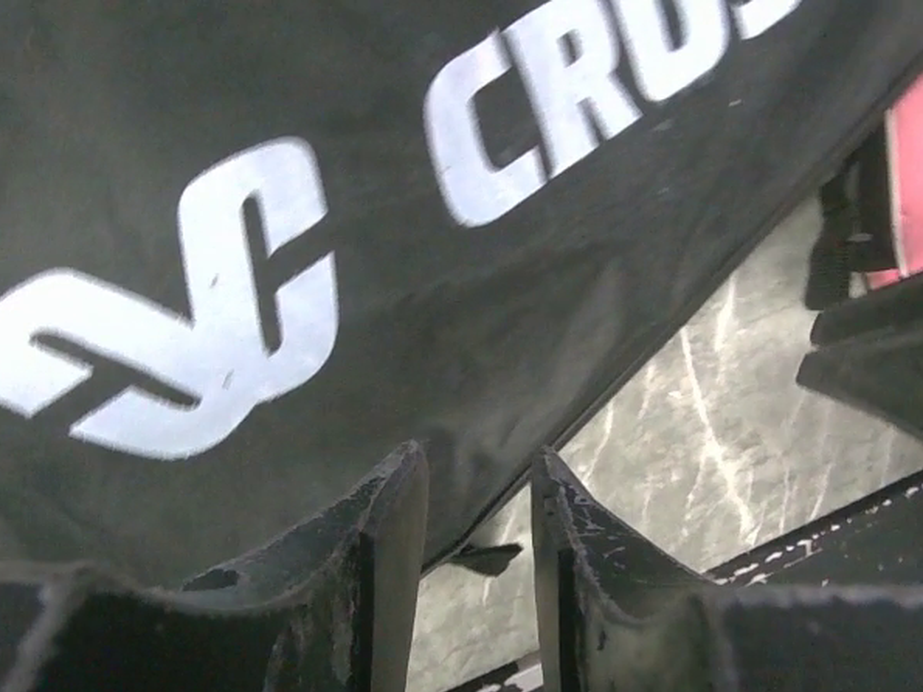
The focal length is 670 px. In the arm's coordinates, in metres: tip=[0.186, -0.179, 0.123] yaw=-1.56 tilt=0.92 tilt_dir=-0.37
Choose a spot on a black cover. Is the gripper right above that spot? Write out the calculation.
Black cover: at (48, 115)
Going straight down, the gripper lands at: (383, 416)
Offset right in the picture ~ -0.091 m
Offset up in the picture ~ 0.084 m
Picture right, in the arm's axes = (cos(yaw), sin(yaw)) = (cos(-1.56), sin(-1.56)) = (0.011, -1.000)
Picture up, in the arm's axes = (-sin(yaw), cos(yaw)) = (1.000, 0.011)
Move = offset right * picture right + offset up * picture up = -0.091 * (0.011, -1.000) + 0.084 * (1.000, 0.011) = (0.083, 0.092) m
Goal = tip + move = (0.186, -0.179) + (0.083, 0.092) = (0.269, -0.087) m
Distance to move = sqrt(0.083**2 + 0.092**2) = 0.124 m
Lined up (within 0.02 m)? 0.124 >= 0.02, so no
